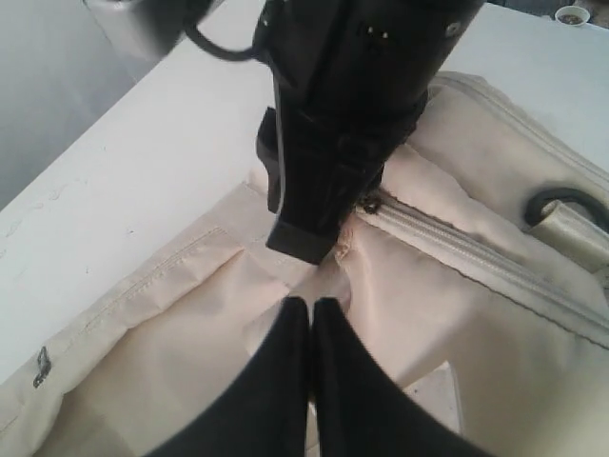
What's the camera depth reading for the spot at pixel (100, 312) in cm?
38
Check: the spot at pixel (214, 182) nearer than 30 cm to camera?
No
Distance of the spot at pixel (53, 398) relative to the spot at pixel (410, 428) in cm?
35
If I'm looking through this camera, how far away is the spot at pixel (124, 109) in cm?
57
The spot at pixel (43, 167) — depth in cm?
58
